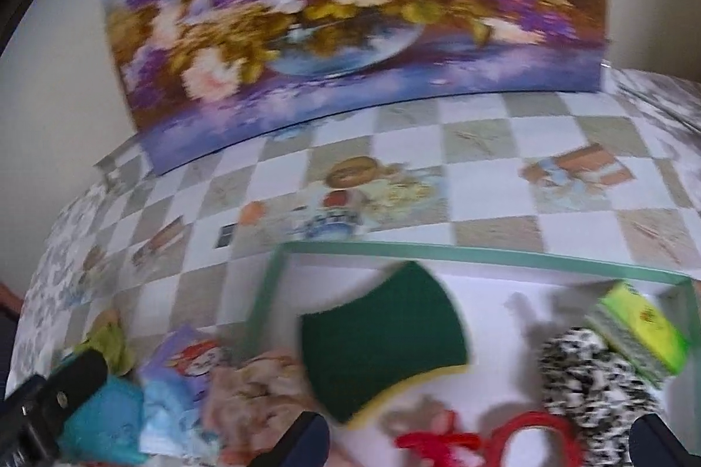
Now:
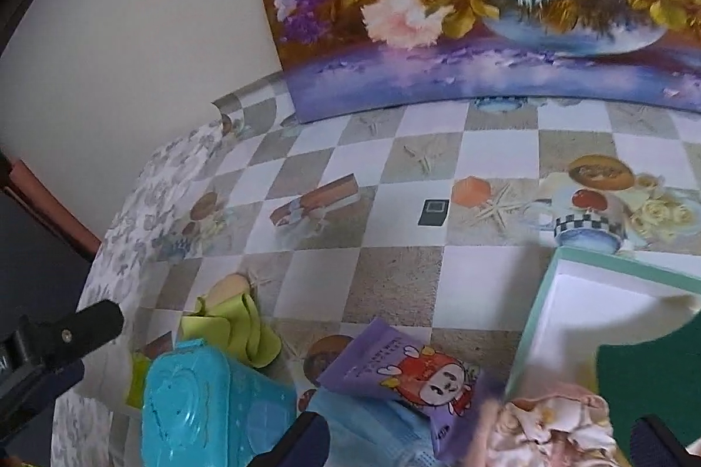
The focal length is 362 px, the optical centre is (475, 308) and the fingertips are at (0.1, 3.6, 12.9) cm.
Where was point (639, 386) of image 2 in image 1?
[335, 347]
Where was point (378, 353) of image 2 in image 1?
[173, 347]
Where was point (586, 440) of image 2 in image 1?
[278, 391]
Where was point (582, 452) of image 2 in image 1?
[277, 400]
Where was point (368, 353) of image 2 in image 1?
[168, 348]
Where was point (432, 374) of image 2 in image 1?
[199, 355]
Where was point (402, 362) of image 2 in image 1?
[185, 350]
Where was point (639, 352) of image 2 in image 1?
[334, 317]
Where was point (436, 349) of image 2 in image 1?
[214, 340]
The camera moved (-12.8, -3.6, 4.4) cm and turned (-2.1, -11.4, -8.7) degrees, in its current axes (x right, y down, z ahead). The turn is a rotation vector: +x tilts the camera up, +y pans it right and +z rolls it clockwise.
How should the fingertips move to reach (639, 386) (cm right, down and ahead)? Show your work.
In image 1: (335, 347)
Lens distortion: too large to triangulate
Depth by eye ≈ 16.5 cm
Right of the camera ≈ 8.2 cm
Down from the camera ≈ 3.9 cm
Offset = (right, down, depth) − fingertips = (8.2, 3.9, 16.5) − (0.1, 3.6, 12.9) = (8.1, 0.3, 3.6) cm
Is that point where the fingertips would close? no
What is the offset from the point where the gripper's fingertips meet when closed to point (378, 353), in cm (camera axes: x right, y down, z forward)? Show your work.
In image 1: (173, 347)
Lens distortion: too large to triangulate
Depth by eye ≈ 20.0 cm
Right of the camera = (x − centre x) × depth ÷ focal length = (378 − 475) × 20.0 ÷ 362 = -5.4 cm
Down from the camera = (y − centre y) × depth ÷ focal length = (353 − 308) × 20.0 ÷ 362 = 2.5 cm
Offset = (right, down, depth) − fingertips = (-5.4, 2.5, 20.0) − (0.1, 3.6, 12.9) = (-5.5, -1.1, 7.1) cm
Is that point where the fingertips would close? no
